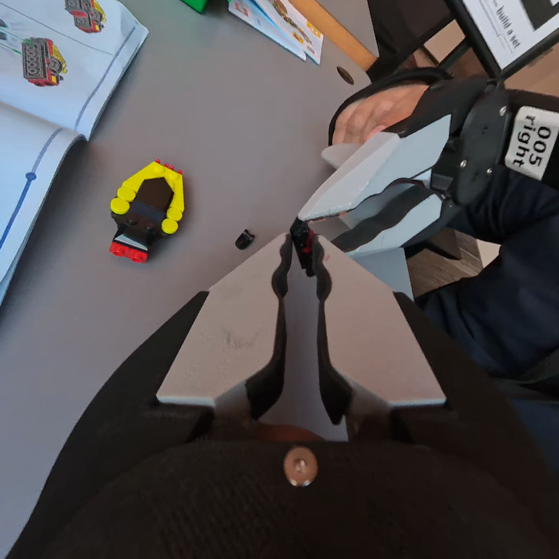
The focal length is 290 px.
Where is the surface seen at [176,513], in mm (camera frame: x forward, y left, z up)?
(48, 15, -36)

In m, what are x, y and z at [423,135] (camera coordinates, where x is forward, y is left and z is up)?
(0.144, -0.078, 0.078)

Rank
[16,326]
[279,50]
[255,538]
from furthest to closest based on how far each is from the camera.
[279,50] > [16,326] > [255,538]

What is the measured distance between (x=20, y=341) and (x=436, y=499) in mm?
146

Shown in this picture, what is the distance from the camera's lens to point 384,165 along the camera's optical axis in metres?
0.140

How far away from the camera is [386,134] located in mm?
141

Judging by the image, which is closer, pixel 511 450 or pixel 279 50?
pixel 511 450

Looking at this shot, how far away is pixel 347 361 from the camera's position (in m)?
0.073

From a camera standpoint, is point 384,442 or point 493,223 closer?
point 384,442

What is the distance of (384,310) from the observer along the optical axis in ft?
0.282

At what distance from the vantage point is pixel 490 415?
0.059 meters

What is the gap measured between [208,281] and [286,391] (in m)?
0.078

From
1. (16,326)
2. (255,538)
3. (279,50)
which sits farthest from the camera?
(279,50)

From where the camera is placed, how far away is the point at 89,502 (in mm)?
54

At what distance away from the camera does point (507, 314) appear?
27.2cm

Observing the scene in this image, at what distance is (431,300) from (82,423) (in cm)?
37.8

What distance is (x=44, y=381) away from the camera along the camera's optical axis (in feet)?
0.400

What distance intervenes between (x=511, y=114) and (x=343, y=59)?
361mm

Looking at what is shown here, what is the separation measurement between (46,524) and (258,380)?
40 millimetres

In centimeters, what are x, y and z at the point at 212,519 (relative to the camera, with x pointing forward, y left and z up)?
(4.7, 0.9, -3.6)

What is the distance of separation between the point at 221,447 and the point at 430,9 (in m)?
1.382

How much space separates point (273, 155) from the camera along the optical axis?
0.814 ft
